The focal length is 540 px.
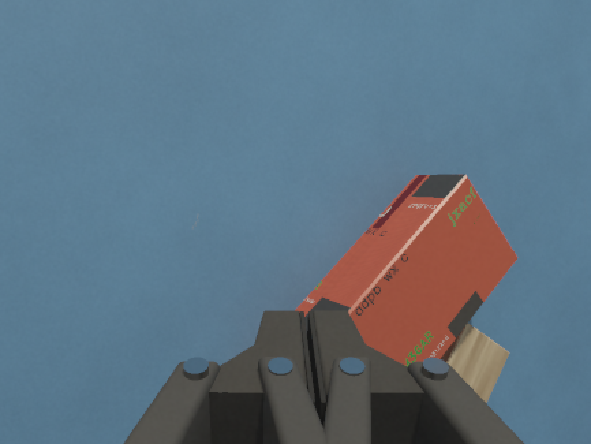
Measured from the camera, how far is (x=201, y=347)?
0.555ft

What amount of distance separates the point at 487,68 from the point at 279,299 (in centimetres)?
12.6

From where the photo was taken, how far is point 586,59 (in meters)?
0.248

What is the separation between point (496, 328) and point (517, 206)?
0.173 feet

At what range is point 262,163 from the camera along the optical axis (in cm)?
17.5

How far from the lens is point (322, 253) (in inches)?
7.42

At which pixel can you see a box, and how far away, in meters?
(418, 269), 0.175 meters

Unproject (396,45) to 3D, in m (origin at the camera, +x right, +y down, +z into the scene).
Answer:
(0.037, -0.064, 0.197)

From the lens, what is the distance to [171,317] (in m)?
0.164

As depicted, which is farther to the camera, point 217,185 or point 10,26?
point 217,185

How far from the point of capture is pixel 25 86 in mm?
140

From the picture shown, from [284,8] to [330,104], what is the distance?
0.113ft

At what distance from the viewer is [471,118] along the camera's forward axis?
21.7 centimetres

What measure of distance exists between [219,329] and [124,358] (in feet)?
0.100

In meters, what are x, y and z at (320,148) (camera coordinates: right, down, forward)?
(0.008, -0.025, 0.185)

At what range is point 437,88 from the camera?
208mm
